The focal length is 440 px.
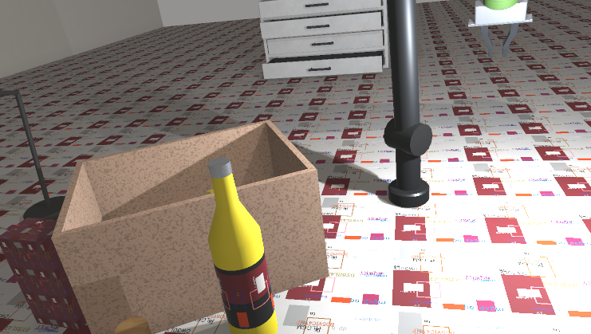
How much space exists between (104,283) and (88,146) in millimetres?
1111

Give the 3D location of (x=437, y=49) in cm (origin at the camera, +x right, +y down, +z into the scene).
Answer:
(80.9, -67.3, 245.9)

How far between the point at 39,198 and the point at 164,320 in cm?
77.2

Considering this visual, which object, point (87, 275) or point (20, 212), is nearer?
point (87, 275)

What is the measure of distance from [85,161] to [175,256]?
13.00 inches

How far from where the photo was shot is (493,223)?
0.892m

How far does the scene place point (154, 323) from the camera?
72.7 cm

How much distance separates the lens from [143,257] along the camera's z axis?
67.7 cm

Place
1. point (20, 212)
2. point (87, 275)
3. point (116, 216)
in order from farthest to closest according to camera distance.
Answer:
point (20, 212), point (116, 216), point (87, 275)

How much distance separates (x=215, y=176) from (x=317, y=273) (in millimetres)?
318

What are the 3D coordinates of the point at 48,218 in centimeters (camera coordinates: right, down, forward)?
(-62.7, 12.9, 112.9)

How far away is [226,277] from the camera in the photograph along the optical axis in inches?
24.63

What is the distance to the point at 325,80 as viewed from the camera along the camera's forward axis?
2.104 meters

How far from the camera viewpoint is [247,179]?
1004 mm

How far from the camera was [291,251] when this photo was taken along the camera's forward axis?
0.761 m

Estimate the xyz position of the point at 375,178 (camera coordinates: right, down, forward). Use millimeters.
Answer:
(209, 29, 1136)

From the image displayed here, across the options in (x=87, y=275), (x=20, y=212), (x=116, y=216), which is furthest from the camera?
(x=20, y=212)

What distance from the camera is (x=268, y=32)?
216.4 centimetres

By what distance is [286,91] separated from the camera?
2015 mm

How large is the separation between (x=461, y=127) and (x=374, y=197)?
20.20 inches

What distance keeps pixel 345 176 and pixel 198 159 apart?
0.409 metres

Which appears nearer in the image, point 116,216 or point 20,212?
point 116,216
